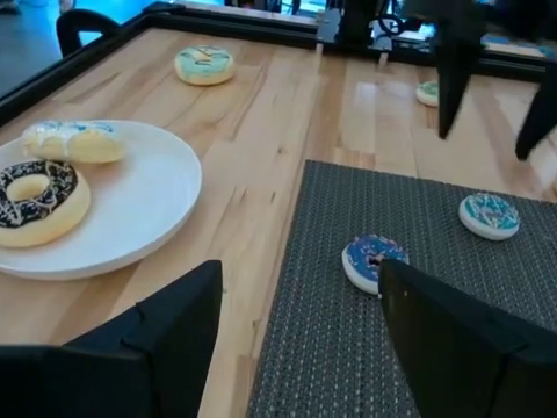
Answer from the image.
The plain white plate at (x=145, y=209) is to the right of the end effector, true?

no

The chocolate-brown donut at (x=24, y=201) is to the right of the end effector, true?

no

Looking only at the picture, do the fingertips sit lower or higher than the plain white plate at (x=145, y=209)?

lower

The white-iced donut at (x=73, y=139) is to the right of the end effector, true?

no

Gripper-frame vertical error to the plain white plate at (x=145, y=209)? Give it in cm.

down: 5

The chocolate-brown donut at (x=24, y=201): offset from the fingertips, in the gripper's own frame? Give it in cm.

left: 19, down: 3, forward: 16

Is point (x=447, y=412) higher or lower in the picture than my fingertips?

lower

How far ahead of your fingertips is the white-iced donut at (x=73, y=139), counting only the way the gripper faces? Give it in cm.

21

